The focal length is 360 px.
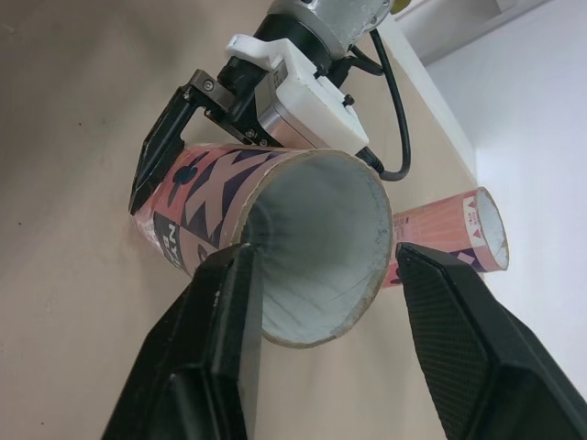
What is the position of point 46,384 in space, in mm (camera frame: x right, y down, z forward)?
(-117, 77, 168)

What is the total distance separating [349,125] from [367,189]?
0.034 meters

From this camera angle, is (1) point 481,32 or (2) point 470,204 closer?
(2) point 470,204

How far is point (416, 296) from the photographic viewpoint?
9.0cm

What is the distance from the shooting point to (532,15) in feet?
2.906

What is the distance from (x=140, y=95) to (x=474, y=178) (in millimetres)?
753

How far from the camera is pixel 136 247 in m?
0.215

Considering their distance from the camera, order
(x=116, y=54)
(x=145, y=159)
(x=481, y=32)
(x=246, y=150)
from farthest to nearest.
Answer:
(x=481, y=32)
(x=116, y=54)
(x=145, y=159)
(x=246, y=150)

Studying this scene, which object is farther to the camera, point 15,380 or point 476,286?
point 15,380

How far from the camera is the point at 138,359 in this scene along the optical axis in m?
0.063

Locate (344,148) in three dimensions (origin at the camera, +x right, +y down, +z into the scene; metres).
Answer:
(0.021, -0.031, 0.153)

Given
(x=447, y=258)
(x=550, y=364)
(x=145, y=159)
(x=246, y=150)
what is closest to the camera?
(x=550, y=364)

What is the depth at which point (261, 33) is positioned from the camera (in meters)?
0.198

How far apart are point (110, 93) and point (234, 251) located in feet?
0.631

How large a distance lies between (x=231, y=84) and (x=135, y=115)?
0.276 feet

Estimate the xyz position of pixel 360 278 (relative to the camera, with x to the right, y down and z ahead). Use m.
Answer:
(0.026, 0.022, 0.142)

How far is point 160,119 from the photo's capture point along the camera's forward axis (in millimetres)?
186

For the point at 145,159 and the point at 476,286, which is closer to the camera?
the point at 476,286

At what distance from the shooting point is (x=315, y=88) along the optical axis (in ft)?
0.469

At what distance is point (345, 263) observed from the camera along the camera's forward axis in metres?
0.148

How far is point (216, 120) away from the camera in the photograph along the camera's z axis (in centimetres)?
19.2

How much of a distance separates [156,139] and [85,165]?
0.179 ft

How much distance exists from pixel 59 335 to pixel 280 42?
178 mm
